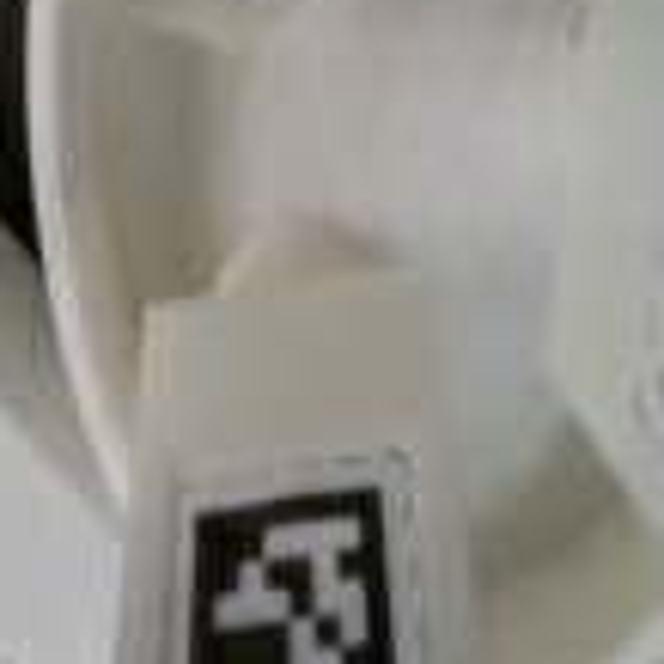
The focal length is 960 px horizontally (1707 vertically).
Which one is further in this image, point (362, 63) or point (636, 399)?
point (362, 63)

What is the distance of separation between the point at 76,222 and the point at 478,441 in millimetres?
65

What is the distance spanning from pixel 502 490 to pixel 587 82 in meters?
0.042

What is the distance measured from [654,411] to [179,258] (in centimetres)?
6.7

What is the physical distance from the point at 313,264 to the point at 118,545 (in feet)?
0.119

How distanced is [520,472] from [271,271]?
4.3 centimetres

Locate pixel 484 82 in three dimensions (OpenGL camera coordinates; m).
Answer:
(0.022, 0.020, -0.143)

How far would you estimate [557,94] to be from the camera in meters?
0.142

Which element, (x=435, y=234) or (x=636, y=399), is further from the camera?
(x=435, y=234)

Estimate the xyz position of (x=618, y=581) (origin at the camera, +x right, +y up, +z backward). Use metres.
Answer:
(0.041, -0.020, -0.142)

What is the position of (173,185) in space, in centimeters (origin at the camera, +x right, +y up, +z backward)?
(-2.3, 1.2, -14.1)

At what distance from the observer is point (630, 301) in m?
0.115

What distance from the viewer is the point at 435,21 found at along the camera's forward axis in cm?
14.1

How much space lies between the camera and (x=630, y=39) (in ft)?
0.377

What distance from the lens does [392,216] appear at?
14.6 cm

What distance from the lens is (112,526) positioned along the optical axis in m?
0.135

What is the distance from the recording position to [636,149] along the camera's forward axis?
4.48 inches

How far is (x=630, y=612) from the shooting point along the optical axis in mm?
139

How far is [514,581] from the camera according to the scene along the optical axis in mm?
149

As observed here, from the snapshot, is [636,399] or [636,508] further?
[636,508]
